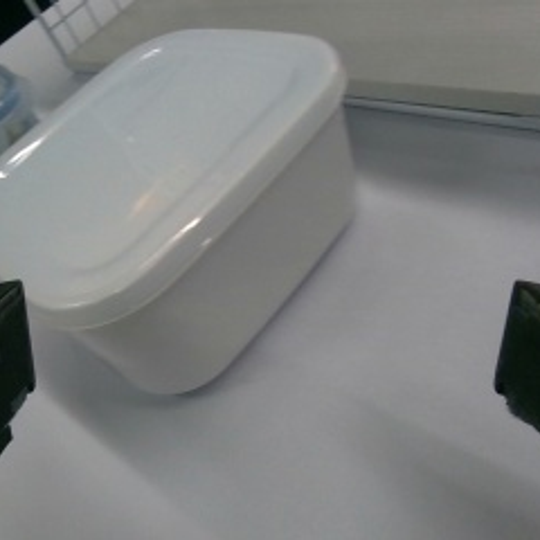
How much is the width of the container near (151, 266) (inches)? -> 4.7 inches
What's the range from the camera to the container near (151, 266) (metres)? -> 0.125 metres
